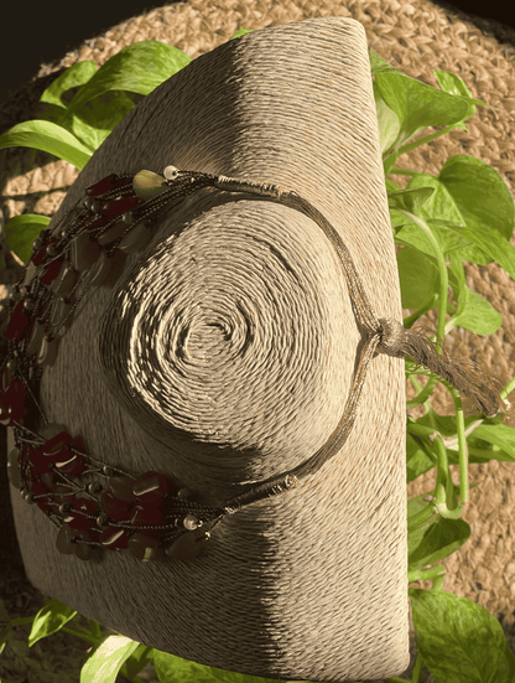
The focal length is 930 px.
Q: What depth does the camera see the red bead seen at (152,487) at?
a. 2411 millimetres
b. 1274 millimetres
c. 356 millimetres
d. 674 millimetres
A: c
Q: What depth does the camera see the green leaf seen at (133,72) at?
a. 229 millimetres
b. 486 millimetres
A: b
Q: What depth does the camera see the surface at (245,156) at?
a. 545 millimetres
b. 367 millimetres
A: b
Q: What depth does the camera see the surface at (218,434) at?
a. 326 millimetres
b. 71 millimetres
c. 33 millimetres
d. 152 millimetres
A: a
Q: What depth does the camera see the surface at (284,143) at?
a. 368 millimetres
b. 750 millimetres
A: a
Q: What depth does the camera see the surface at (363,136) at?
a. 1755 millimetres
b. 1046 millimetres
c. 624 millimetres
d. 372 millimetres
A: d
